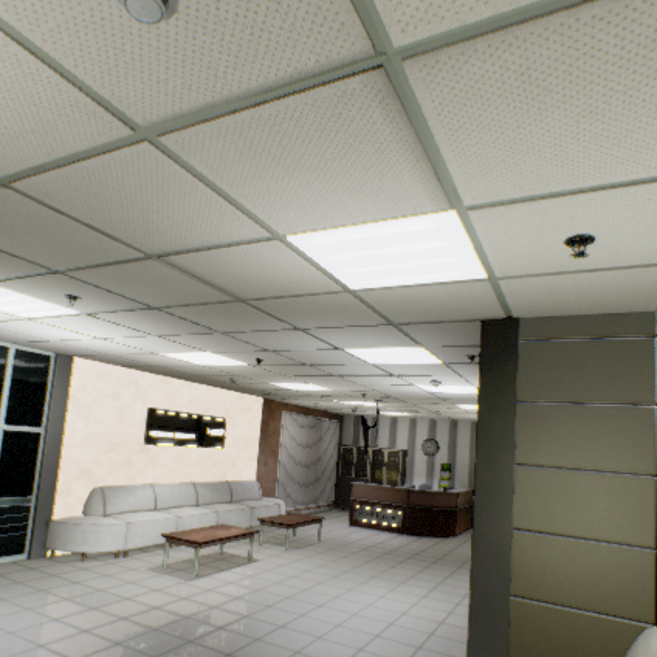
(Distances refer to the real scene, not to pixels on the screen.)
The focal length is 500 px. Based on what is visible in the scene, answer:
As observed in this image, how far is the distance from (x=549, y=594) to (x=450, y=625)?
3.01 meters

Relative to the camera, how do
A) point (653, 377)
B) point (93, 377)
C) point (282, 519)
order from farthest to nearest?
point (282, 519) > point (93, 377) > point (653, 377)

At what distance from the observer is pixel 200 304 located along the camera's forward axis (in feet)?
14.6

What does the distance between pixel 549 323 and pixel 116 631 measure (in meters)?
5.19

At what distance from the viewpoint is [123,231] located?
2970mm

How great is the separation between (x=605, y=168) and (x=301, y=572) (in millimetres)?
7586

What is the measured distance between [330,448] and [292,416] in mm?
2883

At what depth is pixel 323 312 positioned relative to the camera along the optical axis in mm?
4390

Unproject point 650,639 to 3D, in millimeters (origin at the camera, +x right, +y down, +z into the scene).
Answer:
(2123, 2068, 3142)

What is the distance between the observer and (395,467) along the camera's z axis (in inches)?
641

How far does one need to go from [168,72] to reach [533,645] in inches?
165

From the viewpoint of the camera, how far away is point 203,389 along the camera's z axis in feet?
36.4

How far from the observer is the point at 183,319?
5.04 m

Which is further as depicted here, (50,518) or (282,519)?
(282,519)

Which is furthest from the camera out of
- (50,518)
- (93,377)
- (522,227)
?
(93,377)

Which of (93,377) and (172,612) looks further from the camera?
(93,377)

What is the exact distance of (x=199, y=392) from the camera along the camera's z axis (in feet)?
35.9

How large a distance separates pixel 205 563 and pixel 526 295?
6921 millimetres

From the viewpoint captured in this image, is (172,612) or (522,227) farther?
(172,612)

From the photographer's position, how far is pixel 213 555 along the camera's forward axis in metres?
8.44

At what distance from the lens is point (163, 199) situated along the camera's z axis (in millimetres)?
2546

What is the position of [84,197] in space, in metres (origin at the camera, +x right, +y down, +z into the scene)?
(-1.25, -0.65, 2.58)

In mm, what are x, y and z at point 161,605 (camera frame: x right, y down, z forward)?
(-2087, 3462, 5702)
